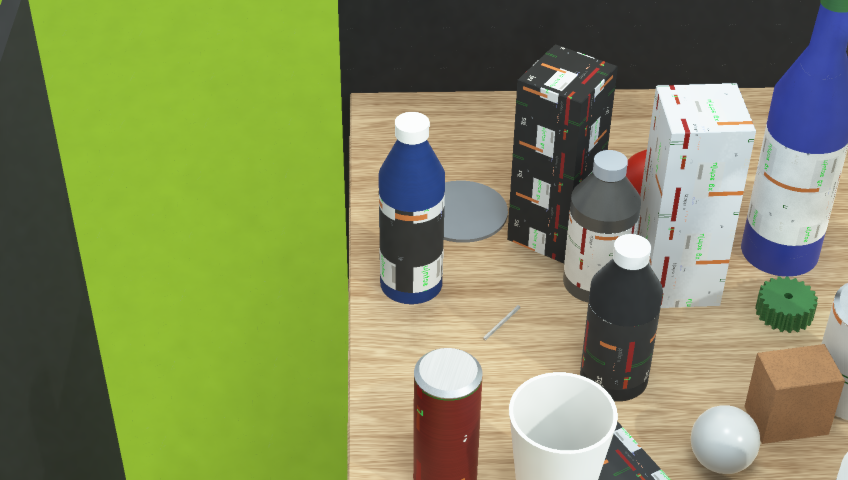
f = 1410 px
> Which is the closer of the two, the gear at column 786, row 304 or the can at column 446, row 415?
the can
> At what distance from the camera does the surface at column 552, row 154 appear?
about 1.30 metres
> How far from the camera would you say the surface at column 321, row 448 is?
about 2.21 metres
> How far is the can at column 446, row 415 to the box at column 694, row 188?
about 0.32 metres
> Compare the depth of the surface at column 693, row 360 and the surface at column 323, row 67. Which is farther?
the surface at column 323, row 67
